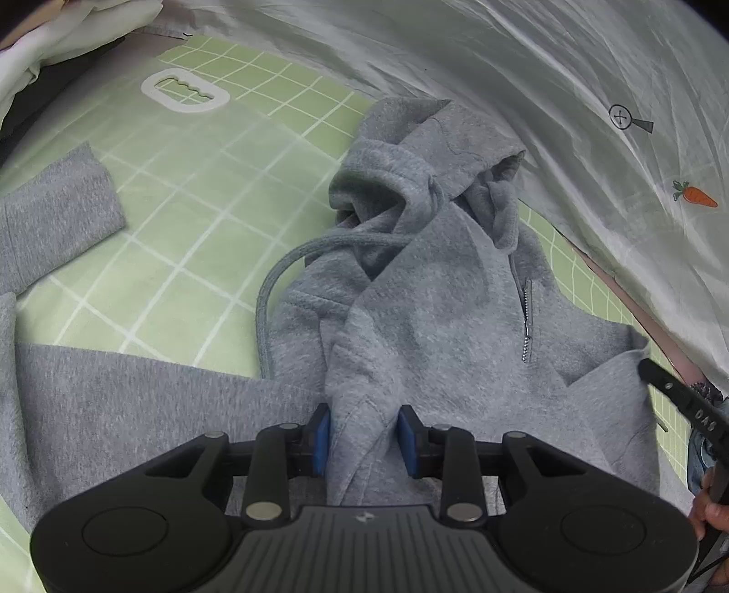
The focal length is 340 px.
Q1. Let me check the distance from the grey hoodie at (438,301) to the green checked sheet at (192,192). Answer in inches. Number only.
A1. 6.5

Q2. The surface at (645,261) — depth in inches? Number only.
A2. 12.9

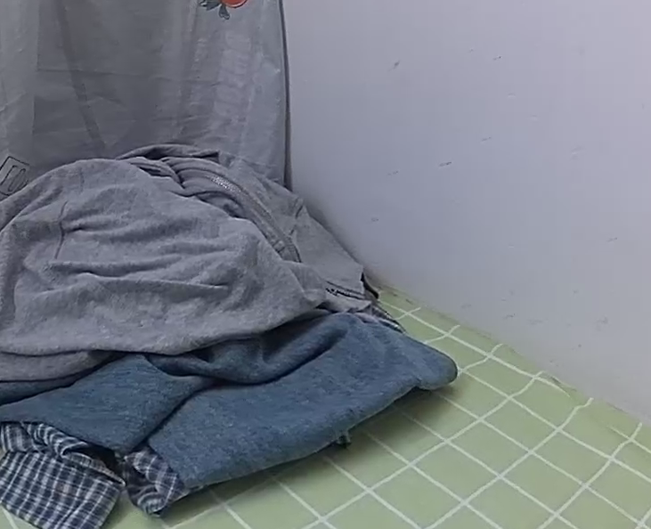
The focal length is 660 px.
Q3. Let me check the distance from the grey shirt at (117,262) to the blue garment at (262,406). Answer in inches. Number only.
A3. 5.7

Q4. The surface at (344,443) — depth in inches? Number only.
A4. 16.5

